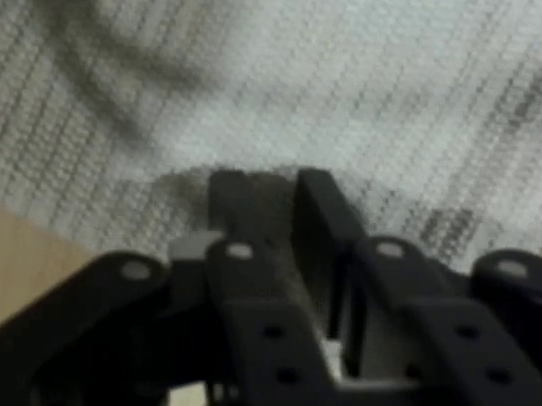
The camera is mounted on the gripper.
Euclidean the point at x=274, y=170–the point at x=160, y=200 (cm): 3
farther object (the point at x=274, y=170 | the point at x=456, y=277): point at x=274, y=170
point-to-point distance the point at x=477, y=232–the point at x=129, y=52 (cm): 9
the point at x=129, y=52 camera distance (cm): 16
distance between the point at x=328, y=174 and the point at x=456, y=277 (cm): 5
the point at x=477, y=232 z-depth (cm): 18
the point at x=328, y=174 depth (cm): 17
sensor-to-point at x=160, y=200 distance (cm): 17
